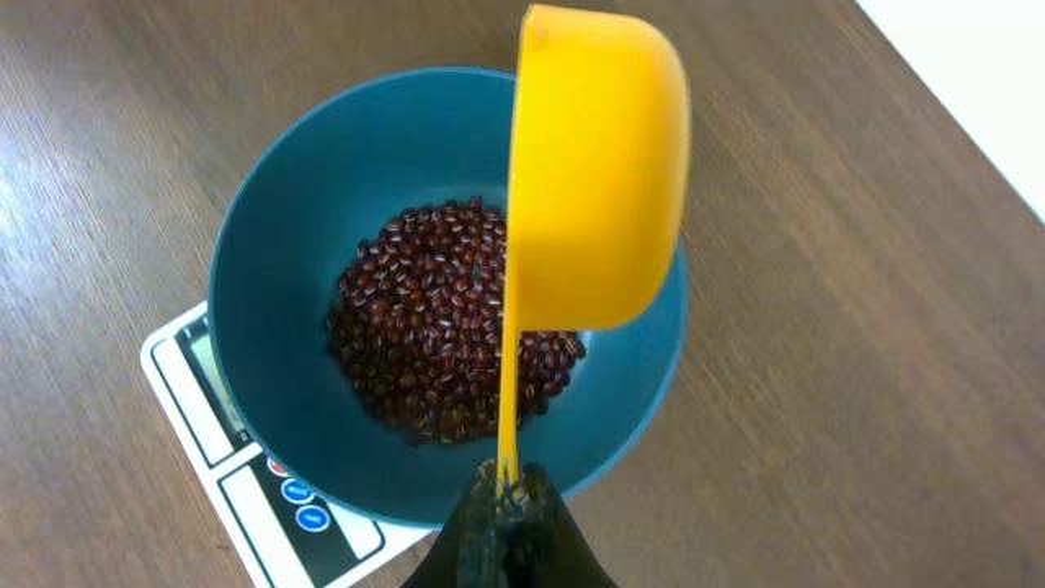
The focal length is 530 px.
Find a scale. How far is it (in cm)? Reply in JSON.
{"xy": [311, 546], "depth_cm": 24.1}
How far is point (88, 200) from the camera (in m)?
0.289
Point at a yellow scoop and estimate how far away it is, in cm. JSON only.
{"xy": [600, 124], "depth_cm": 9.1}
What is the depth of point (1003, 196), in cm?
33.1
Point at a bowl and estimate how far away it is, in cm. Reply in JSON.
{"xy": [397, 147], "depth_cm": 23.2}
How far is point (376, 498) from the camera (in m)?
0.179
